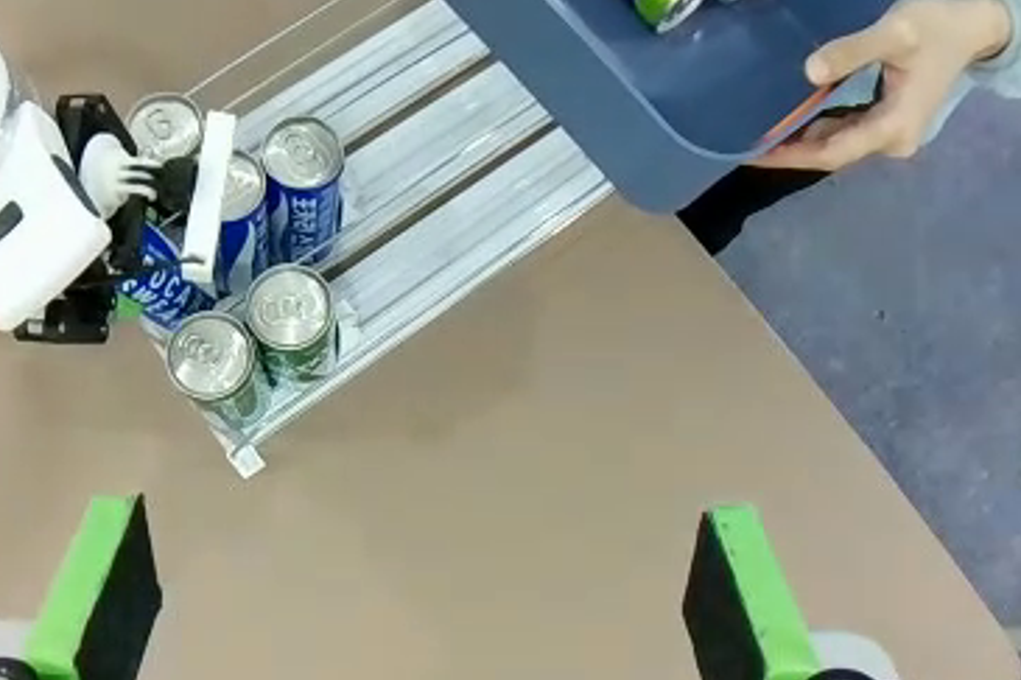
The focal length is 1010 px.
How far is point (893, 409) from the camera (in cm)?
166.5
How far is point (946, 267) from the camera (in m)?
1.760
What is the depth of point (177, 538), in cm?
67.5
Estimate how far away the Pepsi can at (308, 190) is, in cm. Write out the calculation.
Physical size: about 4.6 cm
Edges: (267, 190), (339, 190)
Size in pixels = 339 - 267 = 72 px
Depth = focal length * physical size / size in pixels = 1010 * 4.6 / 72 = 64.5 cm
